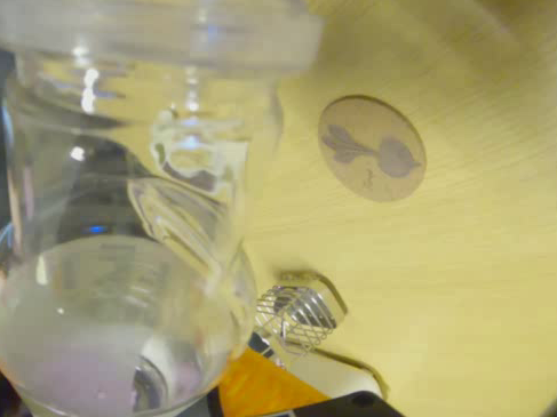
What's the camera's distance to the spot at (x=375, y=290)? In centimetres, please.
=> Roughly 36.9 centimetres.
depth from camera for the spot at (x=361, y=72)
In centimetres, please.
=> It's 22.5 centimetres away.
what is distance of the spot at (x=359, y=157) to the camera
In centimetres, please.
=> Roughly 28.2 centimetres from the viewpoint.
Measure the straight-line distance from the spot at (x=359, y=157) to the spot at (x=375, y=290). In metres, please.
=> Roughly 0.165 metres.
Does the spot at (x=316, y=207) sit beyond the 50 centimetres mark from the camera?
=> No.
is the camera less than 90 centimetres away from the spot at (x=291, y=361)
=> Yes.
